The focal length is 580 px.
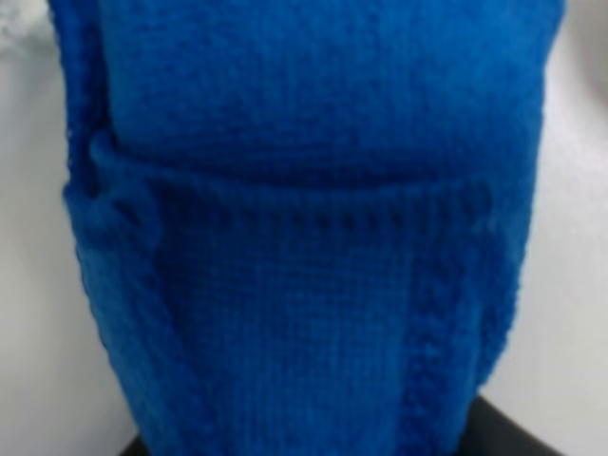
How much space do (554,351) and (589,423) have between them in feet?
0.052

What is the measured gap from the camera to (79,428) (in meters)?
0.106

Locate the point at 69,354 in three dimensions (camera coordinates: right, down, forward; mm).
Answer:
(-41, 23, 104)

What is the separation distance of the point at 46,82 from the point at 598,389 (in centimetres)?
11.2

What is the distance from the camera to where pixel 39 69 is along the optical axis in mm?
96

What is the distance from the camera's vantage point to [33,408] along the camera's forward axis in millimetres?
105

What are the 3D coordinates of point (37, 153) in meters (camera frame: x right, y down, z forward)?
(-0.045, -0.012, 0.099)

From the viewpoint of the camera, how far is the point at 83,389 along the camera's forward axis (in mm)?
105

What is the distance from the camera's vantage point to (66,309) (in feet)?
0.337

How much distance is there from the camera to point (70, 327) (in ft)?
0.338

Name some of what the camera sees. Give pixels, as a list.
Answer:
- ribbed fabric (304, 238)

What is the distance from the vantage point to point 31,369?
10.4 cm

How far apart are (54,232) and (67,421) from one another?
35mm

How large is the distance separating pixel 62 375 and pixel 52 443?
0.043 feet

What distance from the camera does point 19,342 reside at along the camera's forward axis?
0.103 meters
